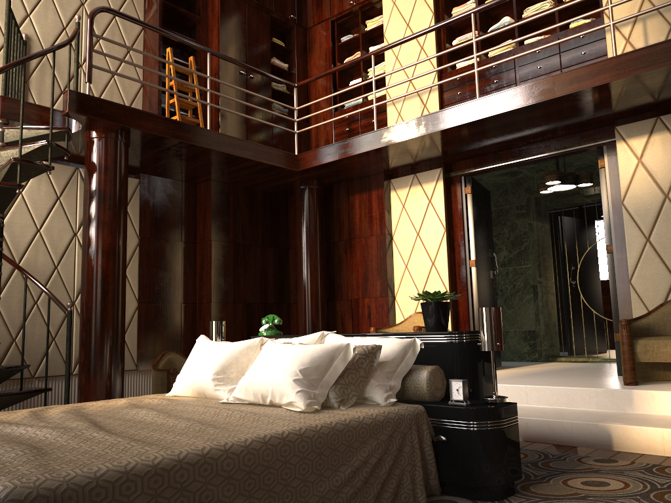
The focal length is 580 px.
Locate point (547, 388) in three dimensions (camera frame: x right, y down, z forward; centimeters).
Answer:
(140, 90, 383)

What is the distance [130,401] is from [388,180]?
147 inches

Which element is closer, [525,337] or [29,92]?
[29,92]

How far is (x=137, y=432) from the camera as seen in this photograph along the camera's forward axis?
1.85 metres

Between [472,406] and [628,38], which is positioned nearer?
[472,406]

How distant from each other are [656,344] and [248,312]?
371 centimetres

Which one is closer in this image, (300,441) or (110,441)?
(110,441)

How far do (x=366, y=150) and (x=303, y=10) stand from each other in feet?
8.84

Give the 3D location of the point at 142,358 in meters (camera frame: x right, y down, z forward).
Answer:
(-1.75, 0.97, 5.28)

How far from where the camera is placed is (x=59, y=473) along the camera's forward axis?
1321 mm

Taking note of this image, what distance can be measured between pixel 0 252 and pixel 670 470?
13.6 feet

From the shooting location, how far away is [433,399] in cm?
250

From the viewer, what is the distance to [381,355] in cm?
253

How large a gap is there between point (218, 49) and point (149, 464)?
16.8 ft

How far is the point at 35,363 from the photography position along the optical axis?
460 centimetres

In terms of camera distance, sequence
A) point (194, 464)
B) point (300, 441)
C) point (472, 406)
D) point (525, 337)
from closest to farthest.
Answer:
point (194, 464) → point (300, 441) → point (472, 406) → point (525, 337)

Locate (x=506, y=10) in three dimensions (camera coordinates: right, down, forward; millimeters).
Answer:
(1607, -2258, 5449)

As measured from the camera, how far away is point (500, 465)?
2.27 metres

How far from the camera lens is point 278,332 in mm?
3585

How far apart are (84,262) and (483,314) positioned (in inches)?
118

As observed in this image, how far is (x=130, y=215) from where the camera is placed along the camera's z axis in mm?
5362

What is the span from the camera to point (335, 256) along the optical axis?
19.8ft

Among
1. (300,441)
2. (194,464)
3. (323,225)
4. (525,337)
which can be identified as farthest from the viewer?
(525,337)
